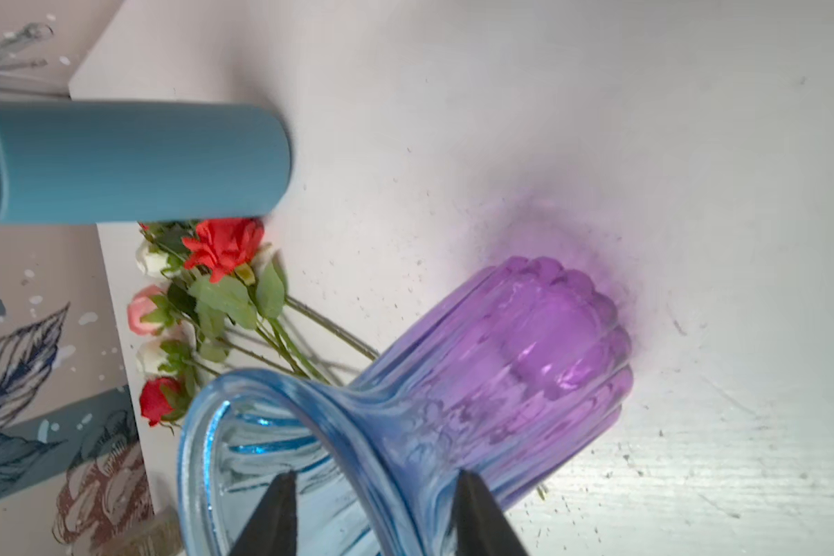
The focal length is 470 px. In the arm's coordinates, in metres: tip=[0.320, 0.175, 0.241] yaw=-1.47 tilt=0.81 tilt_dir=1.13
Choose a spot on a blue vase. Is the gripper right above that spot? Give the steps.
Blue vase: at (71, 163)
Where the gripper would land: (637, 297)
Gap right in the image: about -0.281 m
Gap up in the image: about 0.074 m
Image right, in the arm's axes = (cos(yaw), sin(yaw)) = (cos(-1.47), sin(-1.47)) = (0.101, -0.995)
Image up, in the arm's axes = (-sin(yaw), cos(yaw)) = (0.995, 0.101)
Move = gap right * image right + gap up * image up = -0.281 * (0.101, -0.995) + 0.074 * (0.995, 0.101) = (0.045, 0.287) m
New position = tip + move = (0.320, 0.175) + (0.045, 0.287) = (0.365, 0.462) m
Distance to move = sqrt(0.045^2 + 0.287^2) = 0.291 m
Lined up (within 0.02 m)? 0.291 >= 0.02, so no
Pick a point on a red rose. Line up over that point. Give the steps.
Red rose: at (228, 241)
Where the gripper would land: (637, 297)
Gap right in the image: about -0.334 m
Gap up in the image: about 0.012 m
Image right, in the arm's axes = (cos(yaw), sin(yaw)) = (cos(-1.47), sin(-1.47)) = (0.101, -0.995)
Image up, in the arm's axes = (-sin(yaw), cos(yaw)) = (0.995, 0.101)
Move = gap right * image right + gap up * image up = -0.334 * (0.101, -0.995) + 0.012 * (0.995, 0.101) = (-0.022, 0.334) m
New position = tip + move = (0.320, 0.175) + (-0.022, 0.334) = (0.298, 0.509) m
Distance to move = sqrt((-0.022)^2 + 0.334^2) = 0.335 m
Lined up before moving (within 0.02 m)? 0.335 >= 0.02, so no
